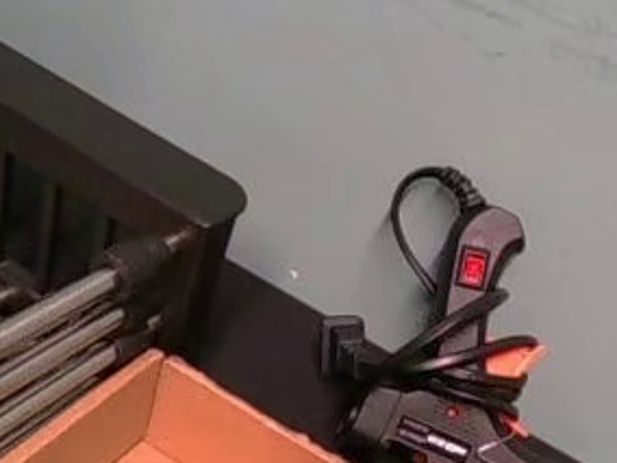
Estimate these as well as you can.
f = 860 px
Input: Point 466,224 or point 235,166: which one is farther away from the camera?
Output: point 235,166
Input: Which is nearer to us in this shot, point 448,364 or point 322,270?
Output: point 448,364
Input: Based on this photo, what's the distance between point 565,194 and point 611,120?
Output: about 0.032 m
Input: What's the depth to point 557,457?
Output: about 0.352 m
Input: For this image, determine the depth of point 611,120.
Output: about 0.300 m
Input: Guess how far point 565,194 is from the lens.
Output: about 0.317 m
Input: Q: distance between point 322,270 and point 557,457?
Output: about 0.132 m
